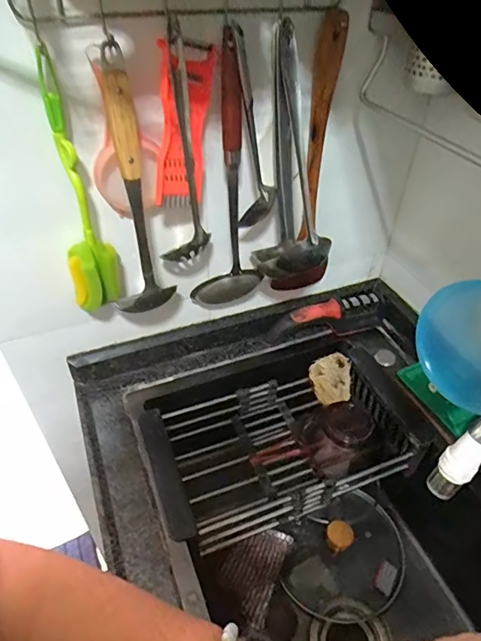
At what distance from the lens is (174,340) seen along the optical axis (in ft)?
2.348

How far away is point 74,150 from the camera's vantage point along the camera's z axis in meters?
0.458

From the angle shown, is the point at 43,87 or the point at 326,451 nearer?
the point at 43,87

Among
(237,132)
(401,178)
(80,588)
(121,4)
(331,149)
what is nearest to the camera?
(80,588)

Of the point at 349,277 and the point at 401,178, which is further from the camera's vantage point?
the point at 349,277

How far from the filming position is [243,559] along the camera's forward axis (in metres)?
0.644

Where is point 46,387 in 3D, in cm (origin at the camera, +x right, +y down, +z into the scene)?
(-30.6, 10.5, 71.0)

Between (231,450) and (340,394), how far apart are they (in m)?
0.195

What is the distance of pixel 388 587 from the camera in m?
0.668

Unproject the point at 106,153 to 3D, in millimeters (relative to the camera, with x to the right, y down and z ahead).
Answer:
(-146, -182, 493)

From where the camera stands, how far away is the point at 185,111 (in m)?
0.473

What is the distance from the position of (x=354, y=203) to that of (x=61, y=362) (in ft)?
1.673

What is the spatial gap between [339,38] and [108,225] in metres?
0.342

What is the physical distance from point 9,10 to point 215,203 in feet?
0.927

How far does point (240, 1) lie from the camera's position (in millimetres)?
440

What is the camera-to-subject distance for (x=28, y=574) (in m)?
0.261

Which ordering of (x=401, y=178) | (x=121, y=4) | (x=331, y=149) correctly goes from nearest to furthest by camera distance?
1. (x=121, y=4)
2. (x=331, y=149)
3. (x=401, y=178)

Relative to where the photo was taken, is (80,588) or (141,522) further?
(141,522)

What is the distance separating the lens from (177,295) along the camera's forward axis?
67.8 centimetres

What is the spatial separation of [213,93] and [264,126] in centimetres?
8.5

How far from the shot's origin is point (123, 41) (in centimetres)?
42.9

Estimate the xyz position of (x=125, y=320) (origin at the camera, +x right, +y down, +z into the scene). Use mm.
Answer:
(-176, 1, 693)

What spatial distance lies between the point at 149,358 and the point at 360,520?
0.431 meters
